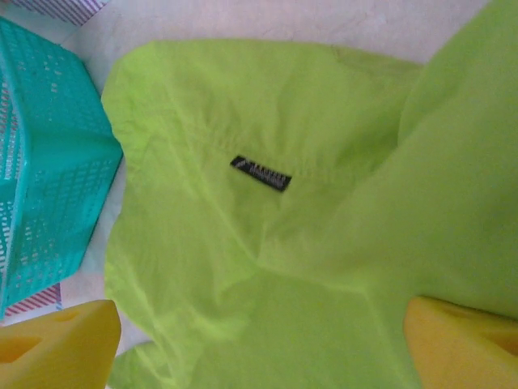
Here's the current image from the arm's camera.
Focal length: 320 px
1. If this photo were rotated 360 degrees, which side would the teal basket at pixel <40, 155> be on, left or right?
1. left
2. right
1. left
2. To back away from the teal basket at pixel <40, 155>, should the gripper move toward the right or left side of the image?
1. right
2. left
1. right
